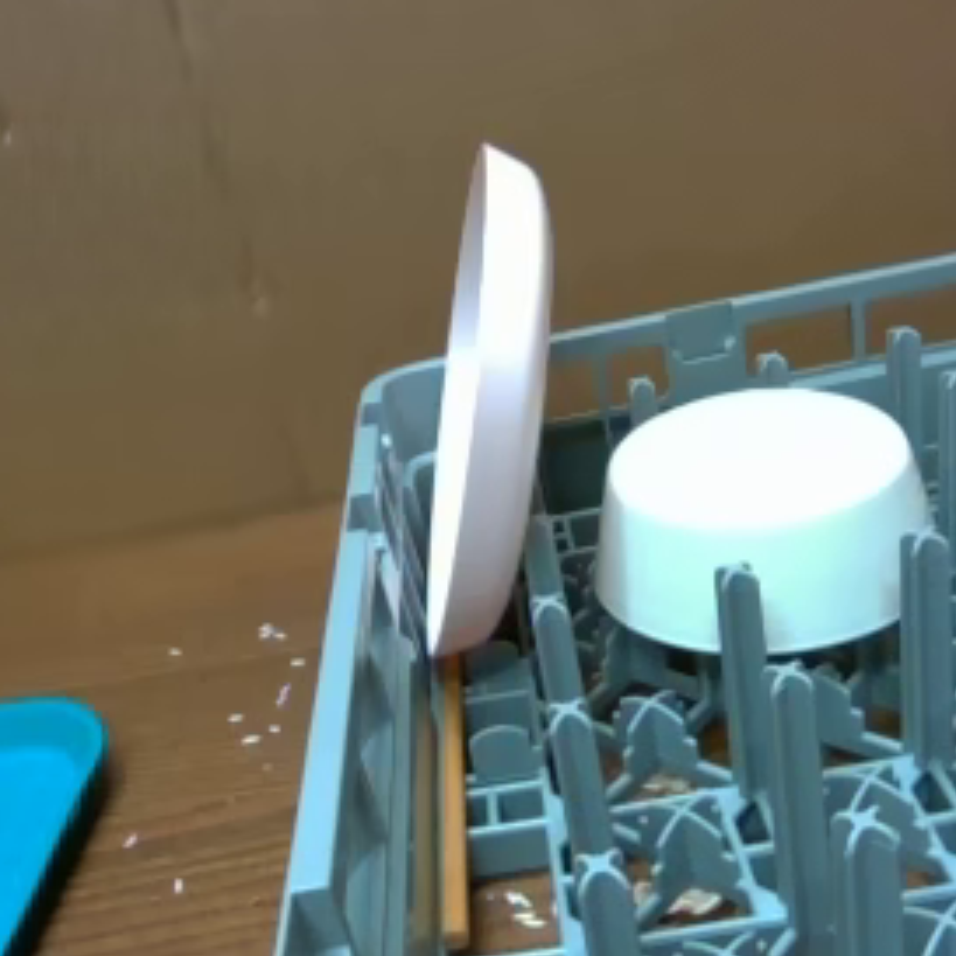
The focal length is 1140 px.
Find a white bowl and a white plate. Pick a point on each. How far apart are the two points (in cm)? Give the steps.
White bowl: at (765, 481), depth ~ 35.5 cm
White plate: at (502, 295), depth ~ 33.5 cm
Difference across the image ~ 9.9 cm
Depth difference = 35.5 - 33.5 = 2.0 cm
Distance = sqrt(difference across the image**2 + depth difference**2) = sqrt(9.9**2 + 2.0**2) = 10.1 cm
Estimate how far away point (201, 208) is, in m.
0.581
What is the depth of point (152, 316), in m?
0.608
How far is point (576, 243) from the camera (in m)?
0.579
